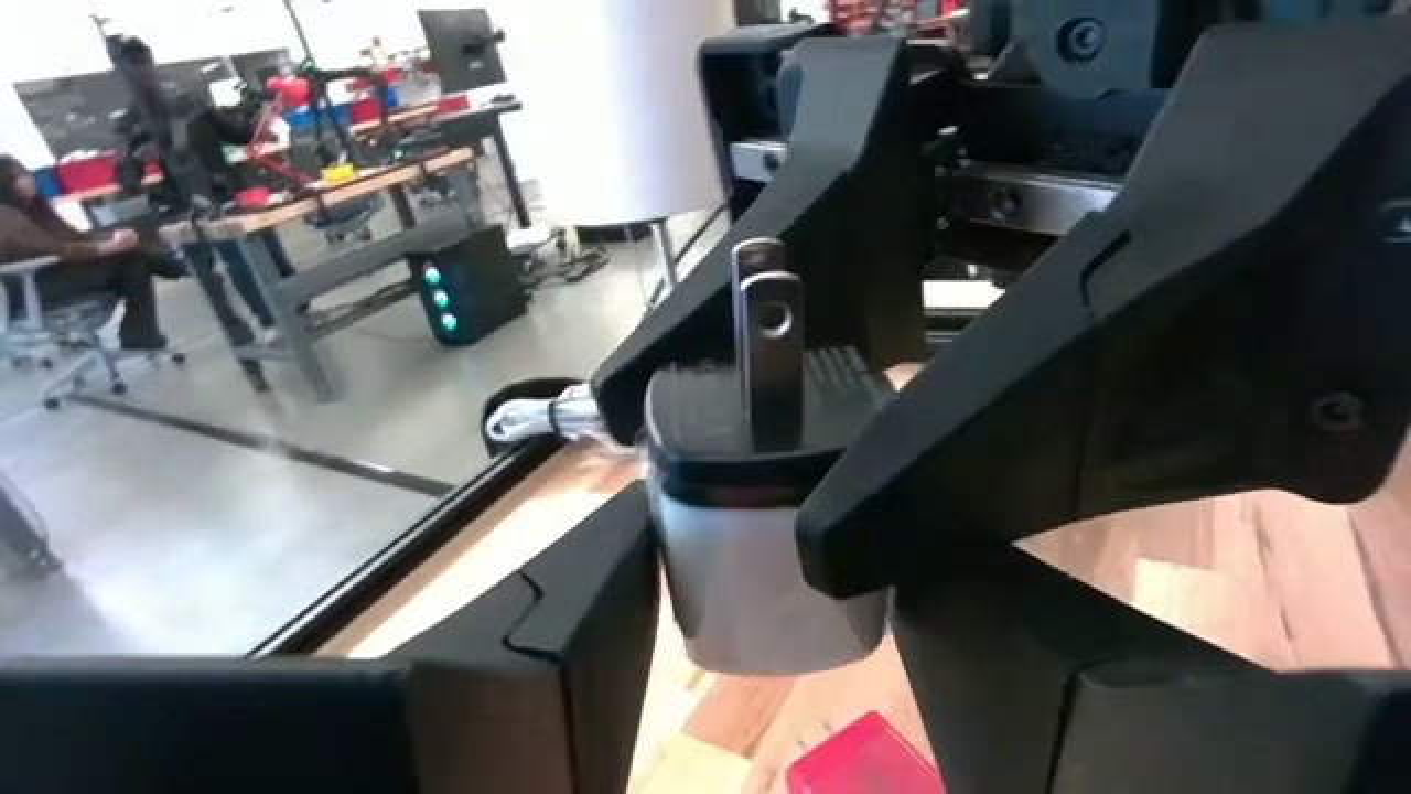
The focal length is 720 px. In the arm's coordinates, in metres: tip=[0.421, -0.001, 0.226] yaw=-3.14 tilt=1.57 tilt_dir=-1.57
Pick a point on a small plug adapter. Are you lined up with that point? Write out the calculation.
Small plug adapter: at (759, 578)
Spot straight below the gripper: (776, 527)
Offset right in the picture: about -0.003 m
Offset up in the picture: about -0.027 m
Picture right, in the arm's axes = (cos(yaw), sin(yaw)) = (cos(-3.14), sin(-3.14)) = (-1.000, -0.002)
Picture up, in the arm's axes = (-sin(yaw), cos(yaw)) = (0.002, -1.000)
Move = offset right * picture right + offset up * picture up = -0.003 * (-1.000, -0.002) + (-0.027) * (0.002, -1.000) = (0.003, 0.027) m
Target = tip + move = (0.421, -0.001) + (0.003, 0.027) = (0.424, 0.026) m
Distance to move = sqrt(0.003^2 + 0.027^2) = 0.027 m
Lined up (within 0.02 m)? 0.027 >= 0.02, so no
